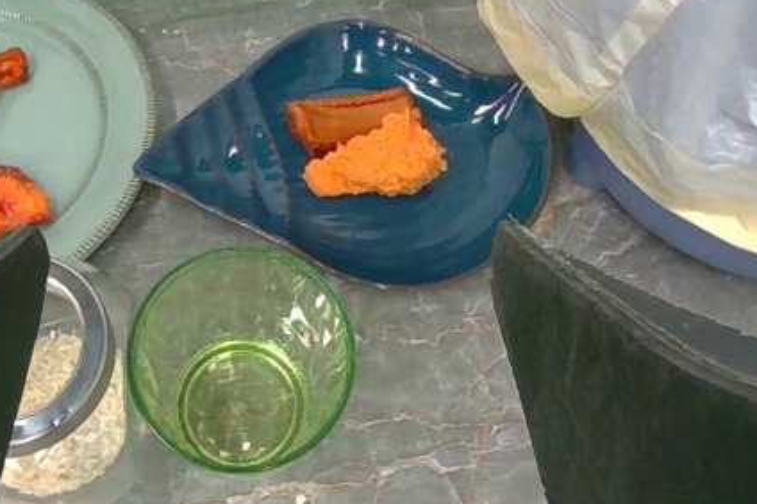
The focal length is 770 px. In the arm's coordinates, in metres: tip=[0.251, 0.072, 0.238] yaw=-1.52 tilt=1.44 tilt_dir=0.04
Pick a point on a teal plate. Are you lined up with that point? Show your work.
Teal plate: pixel (63, 126)
Going straight down, the gripper lands at: (256, 460)
Offset right in the picture ~ -0.106 m
Offset up in the picture ~ 0.172 m
Picture right, in the arm's axes = (cos(yaw), sin(yaw)) = (cos(-1.52), sin(-1.52)) = (0.051, -0.999)
Picture up, in the arm's axes = (-sin(yaw), cos(yaw)) = (0.999, 0.051)
Move = offset right * picture right + offset up * picture up = -0.106 * (0.051, -0.999) + 0.172 * (0.999, 0.051) = (0.166, 0.115) m
New position = tip + move = (0.251, 0.072) + (0.166, 0.115) = (0.417, 0.187) m
Length of the move = sqrt(0.166**2 + 0.115**2) = 0.202 m
Lined up (within 0.02 m)? 0.202 >= 0.02, so no
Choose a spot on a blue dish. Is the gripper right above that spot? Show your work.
Blue dish: pixel (227, 159)
Going straight down, the gripper lands at: (256, 460)
Offset right in the picture ~ -0.016 m
Offset up in the picture ~ 0.147 m
Picture right, in the arm's axes = (cos(yaw), sin(yaw)) = (cos(-1.52), sin(-1.52)) = (0.051, -0.999)
Picture up, in the arm's axes = (-sin(yaw), cos(yaw)) = (0.999, 0.051)
Move = offset right * picture right + offset up * picture up = -0.016 * (0.051, -0.999) + 0.147 * (0.999, 0.051) = (0.146, 0.023) m
New position = tip + move = (0.251, 0.072) + (0.146, 0.023) = (0.397, 0.095) m
Length of the move = sqrt(0.146**2 + 0.023**2) = 0.148 m
Lined up (within 0.02 m)? 0.148 >= 0.02, so no
